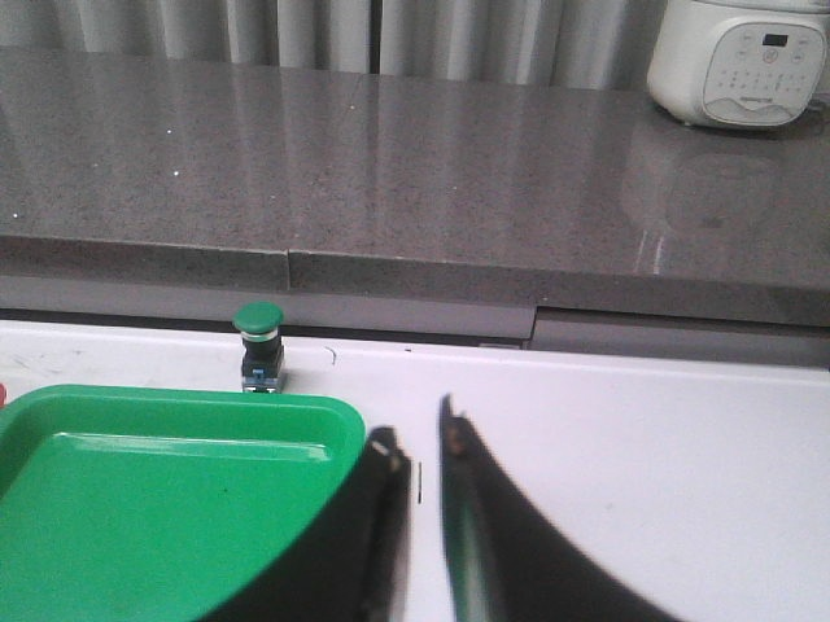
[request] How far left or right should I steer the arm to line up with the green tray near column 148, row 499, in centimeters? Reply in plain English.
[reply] I need to move sideways to line up with the green tray near column 148, row 499, and the move is 18.4 cm left.
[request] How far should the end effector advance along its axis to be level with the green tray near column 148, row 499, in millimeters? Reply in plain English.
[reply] The green tray near column 148, row 499 lies ahead of the gripper tips, along the gripper axis, by 262 mm.
